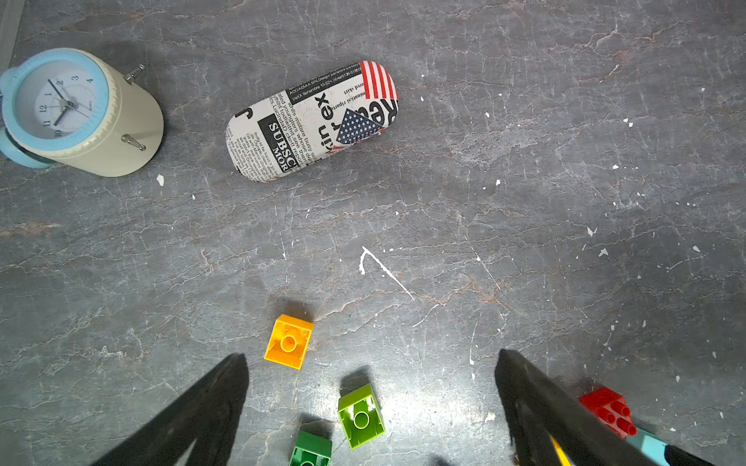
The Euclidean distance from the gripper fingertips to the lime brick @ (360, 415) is 16.5 cm.
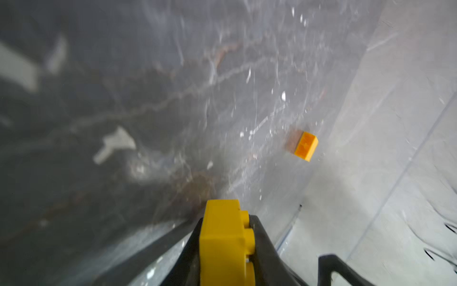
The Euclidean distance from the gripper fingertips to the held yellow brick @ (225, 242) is 3.5 cm.
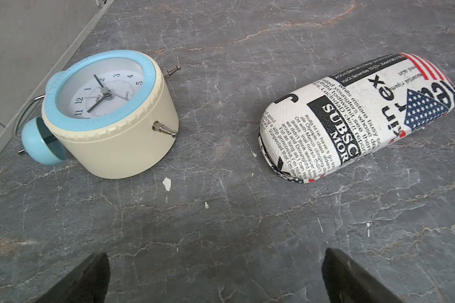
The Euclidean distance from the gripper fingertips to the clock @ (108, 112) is 11.3 cm.
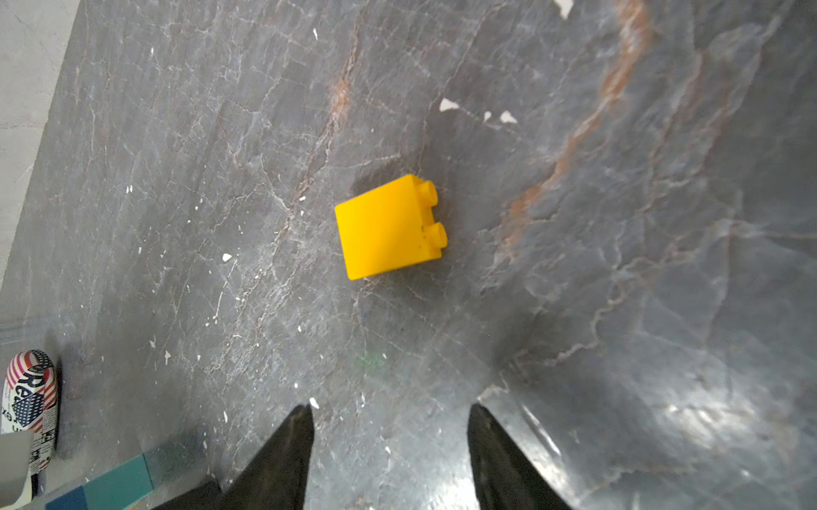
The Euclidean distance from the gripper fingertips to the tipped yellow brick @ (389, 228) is 6.4 cm.
